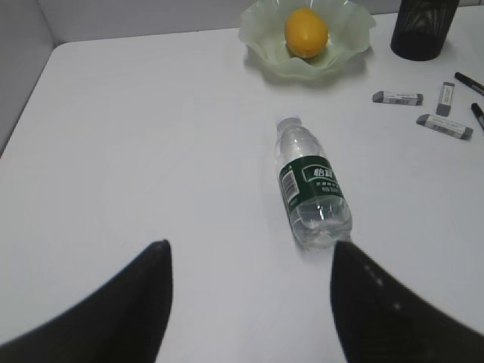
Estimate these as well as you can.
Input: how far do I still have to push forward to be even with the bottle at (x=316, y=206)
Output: Approximately 0.225m.
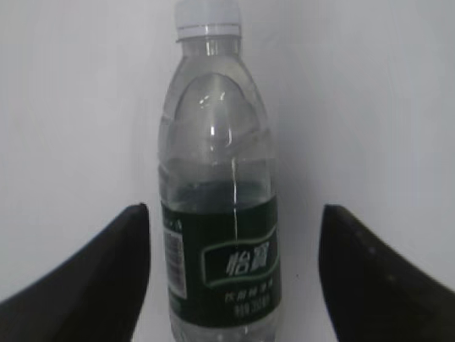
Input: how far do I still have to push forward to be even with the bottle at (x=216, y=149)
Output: Approximately 0.071m.
